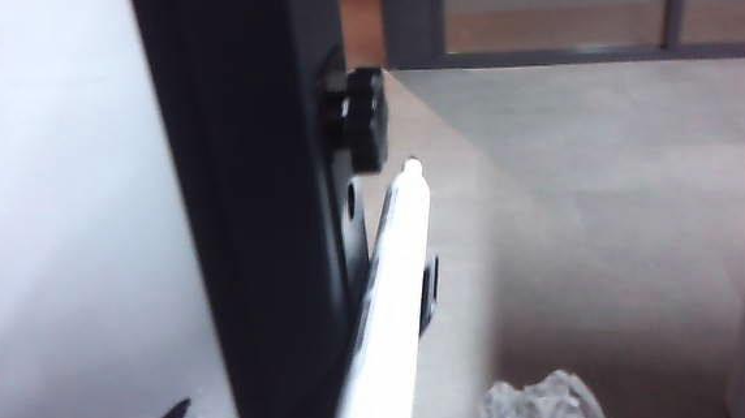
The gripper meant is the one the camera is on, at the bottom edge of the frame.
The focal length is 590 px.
Seen from my wrist camera, is the black knob @ (360, 119) above or below my line, and how far?
[A] down by 3 cm
[B] up by 3 cm
B
Give the straight-line distance between the marker pen @ (392, 296) and the tool tip.
[A] 5 cm
[B] 3 cm
[C] 8 cm
A
how much further does the gripper need to advance to be level with the black knob @ (360, 119)
Roughly is fine.
4 cm.
